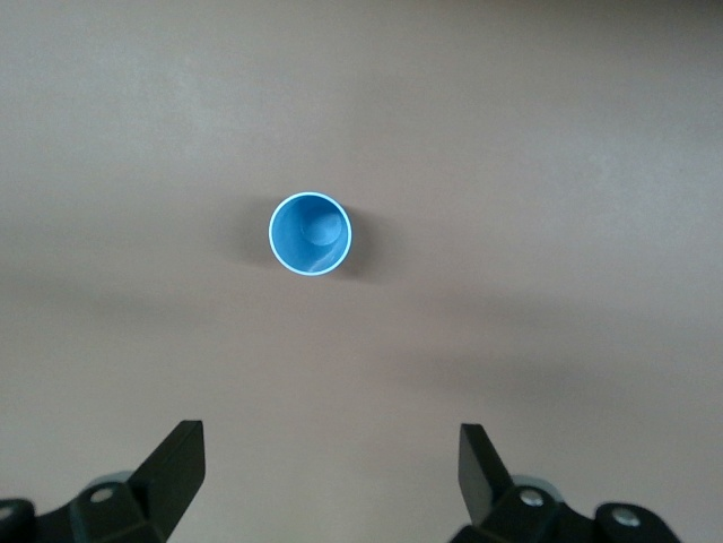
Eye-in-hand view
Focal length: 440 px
### How far away from the fingertips is the light-blue cup at [310, 226]? A rough figure will do.
37 cm.

